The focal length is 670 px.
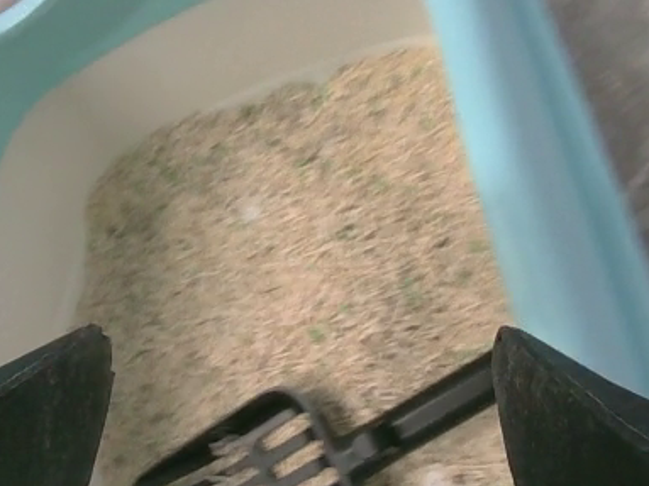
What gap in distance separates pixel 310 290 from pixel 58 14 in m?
0.191

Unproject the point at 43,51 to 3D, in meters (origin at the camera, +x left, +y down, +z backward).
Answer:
(0.146, -0.099, -0.346)

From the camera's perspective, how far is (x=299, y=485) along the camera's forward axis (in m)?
0.350

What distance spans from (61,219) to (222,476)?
0.641 ft

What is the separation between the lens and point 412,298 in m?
0.352

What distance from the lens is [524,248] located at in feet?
0.637

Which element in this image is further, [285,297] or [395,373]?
[285,297]

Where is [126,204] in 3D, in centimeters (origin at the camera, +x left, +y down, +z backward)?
(13.2, -2.6, -44.6)

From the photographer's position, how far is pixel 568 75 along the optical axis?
26.7 centimetres

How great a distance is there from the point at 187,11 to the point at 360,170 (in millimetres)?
128

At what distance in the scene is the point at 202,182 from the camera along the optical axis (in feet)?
1.422

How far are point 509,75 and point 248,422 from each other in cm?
23.9

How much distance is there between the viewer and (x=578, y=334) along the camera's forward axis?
188 millimetres

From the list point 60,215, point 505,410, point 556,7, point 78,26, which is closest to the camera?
point 505,410

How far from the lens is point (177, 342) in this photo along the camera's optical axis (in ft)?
1.332

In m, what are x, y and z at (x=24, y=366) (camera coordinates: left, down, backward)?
(0.052, 0.022, -0.115)

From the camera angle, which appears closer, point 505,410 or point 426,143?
point 505,410

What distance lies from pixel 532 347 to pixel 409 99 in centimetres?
27.0

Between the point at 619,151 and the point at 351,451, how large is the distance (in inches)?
8.09

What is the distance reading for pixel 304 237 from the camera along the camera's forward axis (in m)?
0.388

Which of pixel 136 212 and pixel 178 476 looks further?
pixel 136 212

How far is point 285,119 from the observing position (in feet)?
1.383

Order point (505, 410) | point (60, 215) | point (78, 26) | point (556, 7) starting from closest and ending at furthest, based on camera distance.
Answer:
1. point (505, 410)
2. point (78, 26)
3. point (556, 7)
4. point (60, 215)
